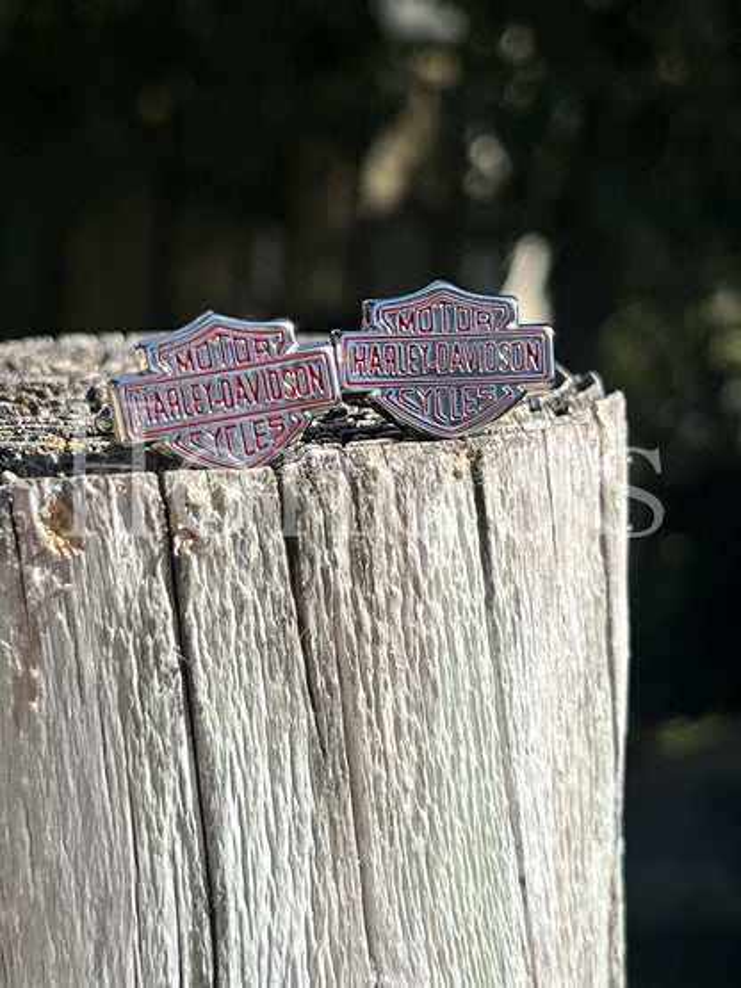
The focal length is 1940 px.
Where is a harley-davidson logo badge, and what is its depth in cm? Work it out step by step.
Location: (225, 390)
Endpoints: (111, 404), (335, 376)
Size in pixels = √((335 − 111)² + (404 − 376)²) = 226 px
Actual size ≈ 2.0 cm
Depth = focal length × actual size / size in pixels = 1940 × 2.0 / 226 = 17.2 cm
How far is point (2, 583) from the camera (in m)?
0.16
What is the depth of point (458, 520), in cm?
17.1
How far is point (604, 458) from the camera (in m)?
0.19
